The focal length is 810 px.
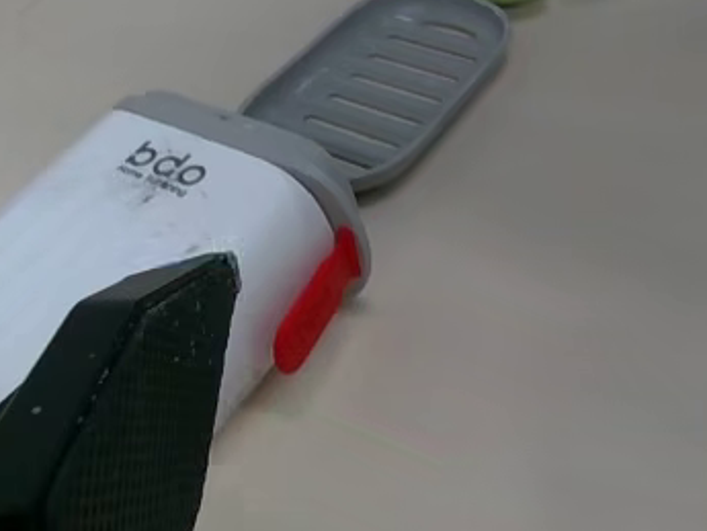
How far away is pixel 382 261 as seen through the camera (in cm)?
19.9

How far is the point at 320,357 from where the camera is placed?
0.181 m

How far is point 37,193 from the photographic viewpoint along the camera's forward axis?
176 mm

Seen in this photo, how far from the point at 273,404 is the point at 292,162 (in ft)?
0.168

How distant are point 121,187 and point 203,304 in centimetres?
8.8

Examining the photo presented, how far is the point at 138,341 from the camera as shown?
0.075 m

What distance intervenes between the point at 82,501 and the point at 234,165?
11.4 cm

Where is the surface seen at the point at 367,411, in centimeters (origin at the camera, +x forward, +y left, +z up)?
(16.7, -0.3, -3.0)

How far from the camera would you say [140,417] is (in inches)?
2.95

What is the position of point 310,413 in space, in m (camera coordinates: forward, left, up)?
(0.170, 0.008, -0.030)

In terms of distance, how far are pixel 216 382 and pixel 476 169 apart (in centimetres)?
13.3

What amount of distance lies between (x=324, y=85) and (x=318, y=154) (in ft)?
0.249

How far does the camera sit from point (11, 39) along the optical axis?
0.298 metres

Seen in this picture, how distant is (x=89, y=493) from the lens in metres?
0.066

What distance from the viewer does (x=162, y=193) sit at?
0.169 m

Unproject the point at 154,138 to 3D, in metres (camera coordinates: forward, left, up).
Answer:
(0.182, 0.043, 0.028)

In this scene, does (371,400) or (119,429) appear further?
(371,400)

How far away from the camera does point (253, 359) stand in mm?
162

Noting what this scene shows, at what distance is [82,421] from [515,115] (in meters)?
0.184

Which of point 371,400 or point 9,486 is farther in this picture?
point 371,400
